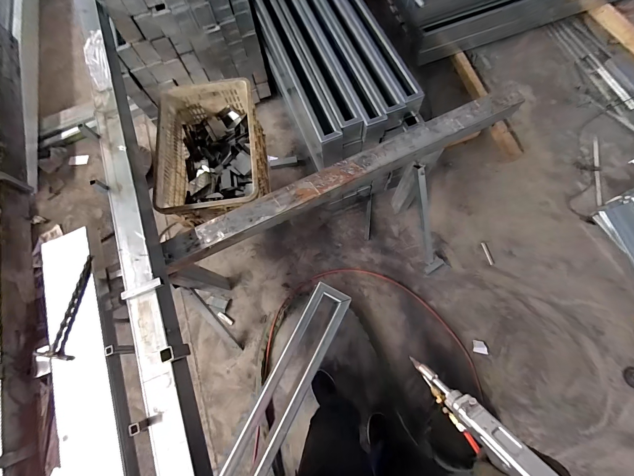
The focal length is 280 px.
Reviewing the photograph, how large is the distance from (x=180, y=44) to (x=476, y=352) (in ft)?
6.484

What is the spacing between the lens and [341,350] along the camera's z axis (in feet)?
4.351

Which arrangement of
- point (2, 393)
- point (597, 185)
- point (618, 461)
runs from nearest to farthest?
point (2, 393) < point (618, 461) < point (597, 185)

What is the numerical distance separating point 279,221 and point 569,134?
171.9cm

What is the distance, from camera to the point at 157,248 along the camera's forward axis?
2.720 feet

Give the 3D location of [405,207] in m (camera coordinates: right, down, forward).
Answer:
(0.471, -0.162, 1.520)

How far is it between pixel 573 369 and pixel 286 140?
5.995 ft

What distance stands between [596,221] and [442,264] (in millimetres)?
784

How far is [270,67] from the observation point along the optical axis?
155.6cm

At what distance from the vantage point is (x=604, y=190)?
1.469m

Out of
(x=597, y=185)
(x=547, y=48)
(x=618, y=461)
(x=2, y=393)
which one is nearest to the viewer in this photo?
(x=2, y=393)

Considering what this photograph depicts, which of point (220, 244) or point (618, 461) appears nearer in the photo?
point (220, 244)

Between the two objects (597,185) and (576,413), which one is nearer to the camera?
(576,413)

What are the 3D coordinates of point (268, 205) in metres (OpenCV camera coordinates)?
(-0.155, -0.104, 0.905)

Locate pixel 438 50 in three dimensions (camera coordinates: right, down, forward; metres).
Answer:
(0.714, -1.106, 1.672)

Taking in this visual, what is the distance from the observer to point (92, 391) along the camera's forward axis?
0.740 metres

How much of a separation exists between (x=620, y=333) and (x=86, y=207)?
2859mm

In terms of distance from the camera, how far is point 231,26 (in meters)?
1.302

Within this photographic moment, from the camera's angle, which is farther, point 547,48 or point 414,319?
point 547,48

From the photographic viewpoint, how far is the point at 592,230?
1416mm

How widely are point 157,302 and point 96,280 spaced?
0.248m

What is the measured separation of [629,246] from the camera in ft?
4.377

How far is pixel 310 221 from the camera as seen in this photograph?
4.841 feet
